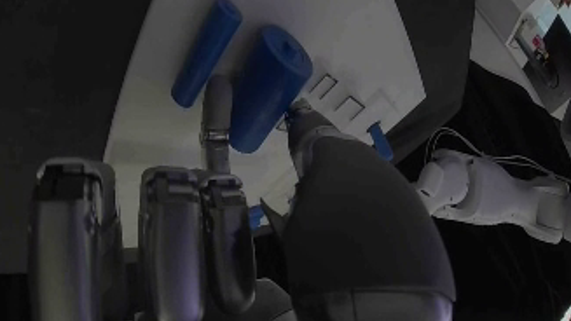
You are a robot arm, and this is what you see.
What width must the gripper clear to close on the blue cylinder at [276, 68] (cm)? 2.9 centimeters
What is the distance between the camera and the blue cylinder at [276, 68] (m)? 0.111 meters
